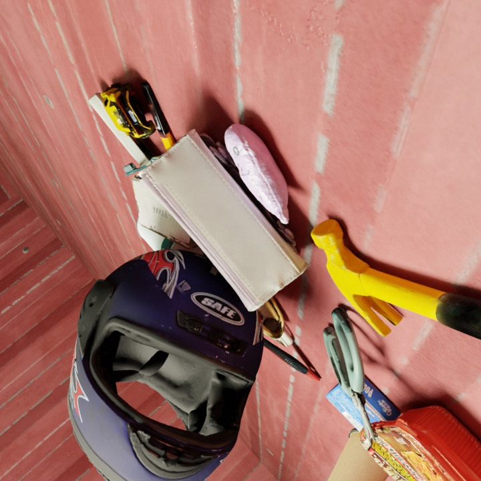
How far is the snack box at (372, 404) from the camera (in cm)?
91.2
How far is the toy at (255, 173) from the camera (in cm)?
63.4
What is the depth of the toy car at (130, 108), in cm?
83.5
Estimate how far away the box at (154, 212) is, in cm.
87.9
